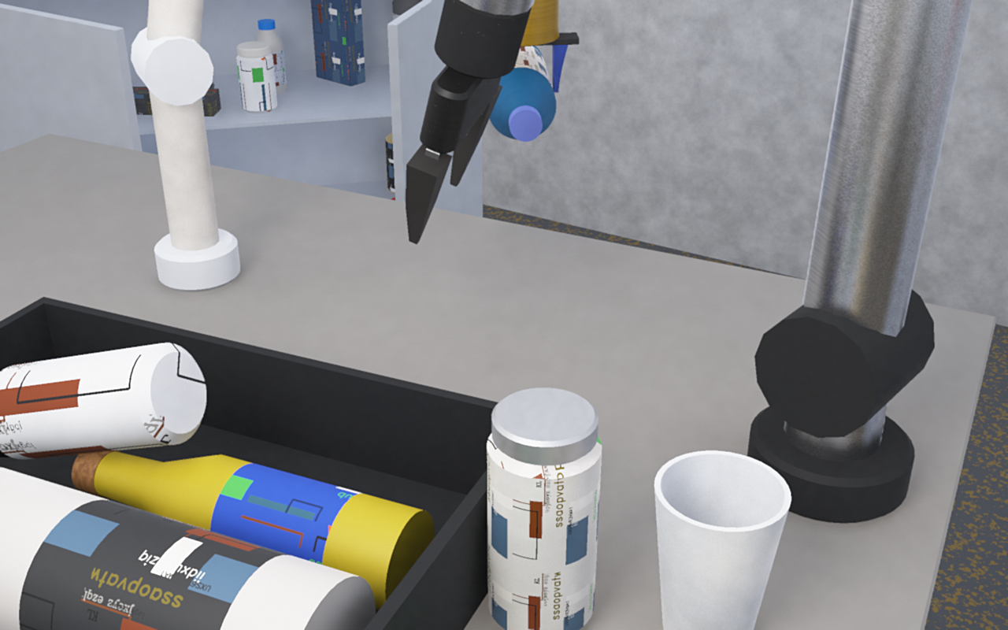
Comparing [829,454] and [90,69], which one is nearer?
[829,454]

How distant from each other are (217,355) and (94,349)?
0.114 m

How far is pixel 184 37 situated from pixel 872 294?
0.586 meters

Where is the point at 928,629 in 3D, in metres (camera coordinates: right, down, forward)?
(0.694, 0.514, 1.872)

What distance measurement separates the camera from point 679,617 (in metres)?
0.623

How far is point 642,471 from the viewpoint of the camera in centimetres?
78.5

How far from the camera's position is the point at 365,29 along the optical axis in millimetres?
2190

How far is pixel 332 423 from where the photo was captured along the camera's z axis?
777 millimetres

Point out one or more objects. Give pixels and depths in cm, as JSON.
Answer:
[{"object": "bottle", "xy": [525, 98], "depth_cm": 105.8}]

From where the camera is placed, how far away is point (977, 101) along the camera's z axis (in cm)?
262.7

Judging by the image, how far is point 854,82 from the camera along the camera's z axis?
24.94 inches

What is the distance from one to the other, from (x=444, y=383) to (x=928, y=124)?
41.0 cm

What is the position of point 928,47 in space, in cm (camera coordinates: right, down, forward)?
(22.5, -14.2, 60.8)

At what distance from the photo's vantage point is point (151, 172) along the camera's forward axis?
129.5 centimetres

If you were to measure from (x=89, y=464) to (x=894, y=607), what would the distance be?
494 mm

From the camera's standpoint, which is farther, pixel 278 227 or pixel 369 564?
pixel 278 227

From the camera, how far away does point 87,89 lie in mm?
1583

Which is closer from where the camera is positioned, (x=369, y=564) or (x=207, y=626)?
(x=207, y=626)
